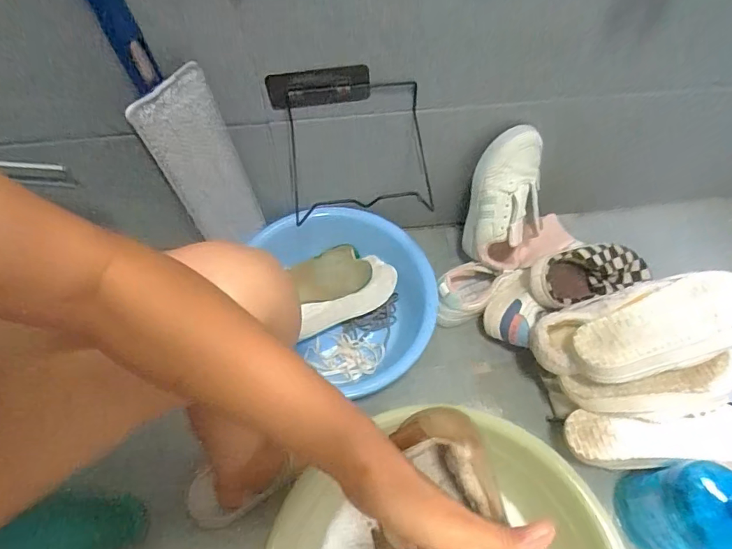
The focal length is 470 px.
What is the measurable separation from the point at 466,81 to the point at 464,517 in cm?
56.1

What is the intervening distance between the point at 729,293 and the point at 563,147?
0.345 meters

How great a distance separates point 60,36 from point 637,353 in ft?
2.546

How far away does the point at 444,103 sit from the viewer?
0.664 metres

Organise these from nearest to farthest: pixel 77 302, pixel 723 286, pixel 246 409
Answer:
pixel 77 302 < pixel 246 409 < pixel 723 286

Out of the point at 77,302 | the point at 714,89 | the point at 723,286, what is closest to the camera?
the point at 77,302

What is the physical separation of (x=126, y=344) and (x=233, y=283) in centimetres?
9.5

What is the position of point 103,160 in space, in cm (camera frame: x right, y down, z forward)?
(-38.2, -16.6, 68.0)

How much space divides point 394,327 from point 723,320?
18.09 inches

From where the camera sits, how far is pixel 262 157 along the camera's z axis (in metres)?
0.727

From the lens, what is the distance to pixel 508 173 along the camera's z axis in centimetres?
70.8

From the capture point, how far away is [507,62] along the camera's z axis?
64.0 centimetres

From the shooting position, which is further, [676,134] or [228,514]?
[676,134]

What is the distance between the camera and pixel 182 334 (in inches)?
11.31

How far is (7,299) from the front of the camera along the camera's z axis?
246 millimetres

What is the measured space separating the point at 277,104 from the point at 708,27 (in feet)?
1.960

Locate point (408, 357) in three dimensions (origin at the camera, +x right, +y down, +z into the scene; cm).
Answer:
(6.5, 12.7, 71.0)

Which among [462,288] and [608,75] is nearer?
[608,75]

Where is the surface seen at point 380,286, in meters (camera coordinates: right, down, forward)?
(0.025, 0.020, 0.814)

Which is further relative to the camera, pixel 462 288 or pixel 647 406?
pixel 462 288

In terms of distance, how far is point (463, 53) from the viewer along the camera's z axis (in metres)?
0.616

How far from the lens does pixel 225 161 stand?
0.668 meters

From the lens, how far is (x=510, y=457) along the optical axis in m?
0.577
